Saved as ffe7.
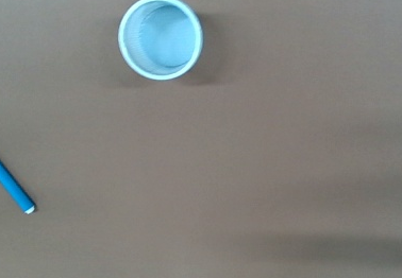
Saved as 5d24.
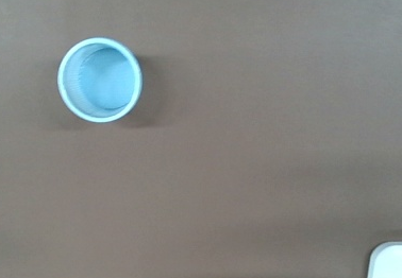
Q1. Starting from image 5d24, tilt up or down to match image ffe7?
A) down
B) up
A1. A

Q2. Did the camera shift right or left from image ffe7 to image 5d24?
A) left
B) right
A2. B

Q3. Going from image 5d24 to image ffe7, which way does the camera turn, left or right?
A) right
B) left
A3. B

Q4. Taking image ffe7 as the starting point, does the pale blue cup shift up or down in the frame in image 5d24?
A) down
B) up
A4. A

